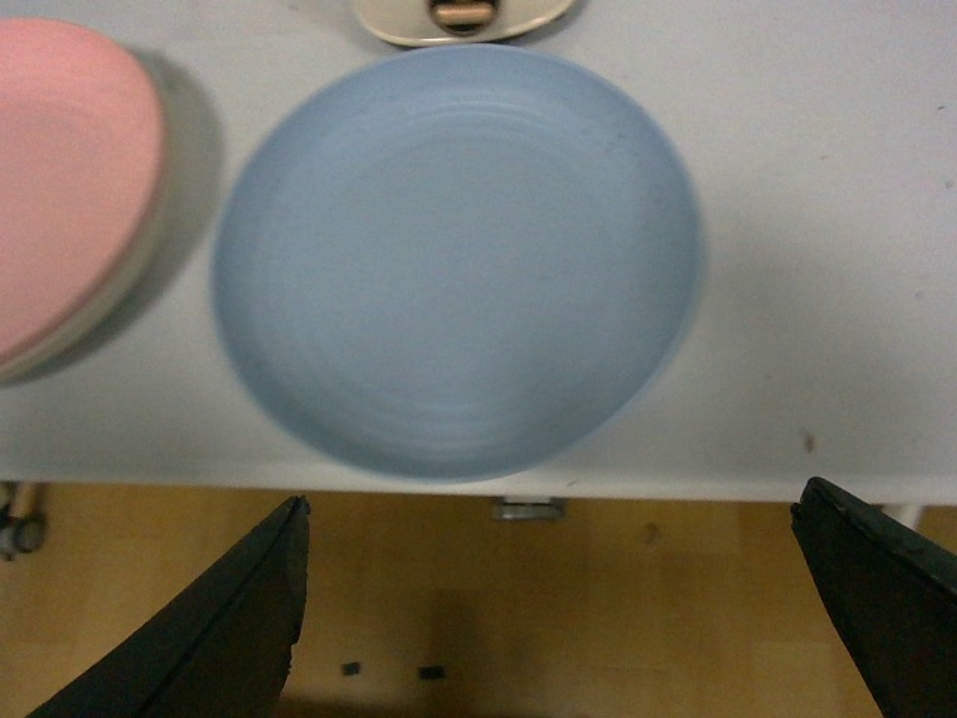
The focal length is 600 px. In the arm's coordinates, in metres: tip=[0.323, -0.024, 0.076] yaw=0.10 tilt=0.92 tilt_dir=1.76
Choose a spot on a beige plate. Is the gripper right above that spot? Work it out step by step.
Beige plate: at (407, 26)
Spot straight below the gripper: (538, 565)
Gap right in the picture ≈ -0.063 m
Gap up in the picture ≈ 0.270 m
Picture right, in the arm's axes = (cos(yaw), sin(yaw)) = (cos(0.10), sin(0.10)) = (0.995, 0.100)
Picture up, in the arm's axes = (-sin(yaw), cos(yaw)) = (-0.100, 0.995)
Move = gap right × picture right + gap up × picture up = -0.063 × (0.995, 0.100) + 0.270 × (-0.100, 0.995) = (-0.090, 0.262) m
New position = tip + move = (0.323, -0.024) + (-0.090, 0.262) = (0.233, 0.238) m
Distance to move = √((-0.090)² + 0.262²) = 0.277 m
Lined up (within 0.02 m)? 0.277 ≥ 0.02, so no
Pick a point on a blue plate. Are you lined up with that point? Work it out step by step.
Blue plate: at (456, 265)
Spot straight below the gripper: (538, 565)
Gap right in the picture ≈ -0.036 m
Gap up in the picture ≈ 0.135 m
Picture right, in the arm's axes = (cos(yaw), sin(yaw)) = (cos(0.10), sin(0.10)) = (0.995, 0.100)
Picture up, in the arm's axes = (-sin(yaw), cos(yaw)) = (-0.100, 0.995)
Move = gap right × picture right + gap up × picture up = -0.036 × (0.995, 0.100) + 0.135 × (-0.100, 0.995) = (-0.049, 0.131) m
New position = tip + move = (0.323, -0.024) + (-0.049, 0.131) = (0.274, 0.107) m
Distance to move = √((-0.049)² + 0.131²) = 0.140 m
Lined up (within 0.02 m)? 0.140 ≥ 0.02, so no
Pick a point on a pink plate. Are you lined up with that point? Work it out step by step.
Pink plate: at (81, 108)
Spot straight below the gripper: (538, 565)
Gap right in the picture ≈ -0.259 m
Gap up in the picture ≈ 0.248 m
Picture right, in the arm's axes = (cos(yaw), sin(yaw)) = (cos(0.10), sin(0.10)) = (0.995, 0.100)
Picture up, in the arm's axes = (-sin(yaw), cos(yaw)) = (-0.100, 0.995)
Move = gap right × picture right + gap up × picture up = -0.259 × (0.995, 0.100) + 0.248 × (-0.100, 0.995) = (-0.283, 0.221) m
New position = tip + move = (0.323, -0.024) + (-0.283, 0.221) = (0.040, 0.197) m
Distance to move = √((-0.283)² + 0.221²) = 0.359 m
Lined up (within 0.02 m)? 0.359 ≥ 0.02, so no
